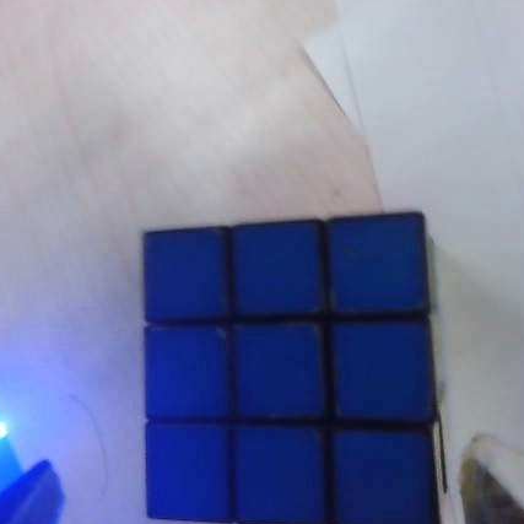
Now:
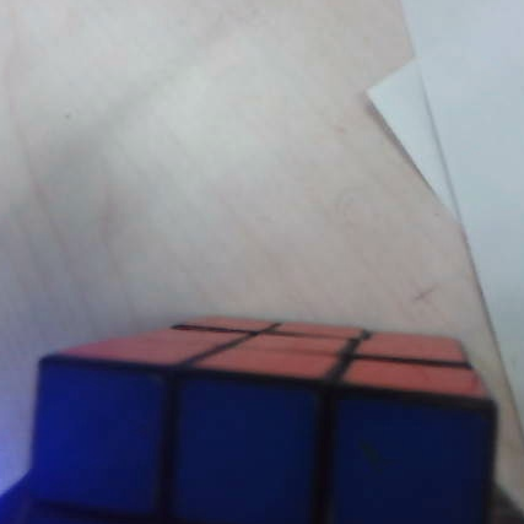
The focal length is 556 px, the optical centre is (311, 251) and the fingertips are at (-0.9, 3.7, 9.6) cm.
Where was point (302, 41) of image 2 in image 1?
[258, 8]
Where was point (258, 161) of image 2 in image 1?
[226, 96]
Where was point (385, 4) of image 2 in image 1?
out of view
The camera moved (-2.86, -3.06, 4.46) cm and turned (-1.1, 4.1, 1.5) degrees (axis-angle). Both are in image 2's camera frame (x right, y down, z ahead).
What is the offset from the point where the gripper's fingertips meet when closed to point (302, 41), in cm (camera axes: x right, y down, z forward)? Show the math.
In image 1: (258, 8)
Lens distortion: small
Corrected for the turn = (258, 8) rotated by (1.1, -4.1, -1.5) degrees = (210, -5)
Parallax in x = 210 − 302 = -92 px
Pixels from centre = 210 − 311 = -101 px
Depth = (focal length × move right − pixels from centre × move ahead) ÷ parallax = (556 × (-2.86) − (-101) × 4.46) ÷ (-92) = (-1590.16 − (-450.46)) ÷ (-92) = -1139.7 ÷ (-92) = 12.4 cm
Right of the camera = (x − centre x) × depth ÷ focal length = (302 − 311) × 12.4 ÷ 556 = -0.2 cm
Down from the camera = (y − centre y) × depth ÷ focal length = (41 − 251) × 12.4 ÷ 556 = -4.7 cm
Offset = (right, down, depth) − fingertips = (-0.2, -4.7, 12.4) − (-0.9, 3.7, 9.6) = (0.7, -8.4, 2.8) cm
If I closed now, would that point be between the fingertips? no
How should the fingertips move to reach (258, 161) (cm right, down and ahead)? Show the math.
In image 1: (226, 96)
Lens distortion: small
Corrected for the turn = (226, 96) rotated by (1.1, -4.1, -1.5) degrees = (180, 85)
Parallax in x = 180 − 258 = -78 px
Pixels from centre = 180 − 311 = -131 px
Depth = (focal length × move right − pixels from centre × move ahead) ÷ parallax = (556 × (-2.86) − (-131) × 4.46) ÷ (-78) = (-1590.16 − (-584.26)) ÷ (-78) = -1005.9 ÷ (-78) = 12.9 cm
Right of the camera = (x − centre x) × depth ÷ focal length = (258 − 311) × 12.9 ÷ 556 = -1.2 cm
Down from the camera = (y − centre y) × depth ÷ focal length = (161 − 251) × 12.9 ÷ 556 = -2.1 cm
Offset = (right, down, depth) − fingertips = (-1.2, -2.1, 12.9) − (-0.9, 3.7, 9.6) = (-0.3, -5.8, 3.3) cm
If I closed now, would that point be between the fingertips? no
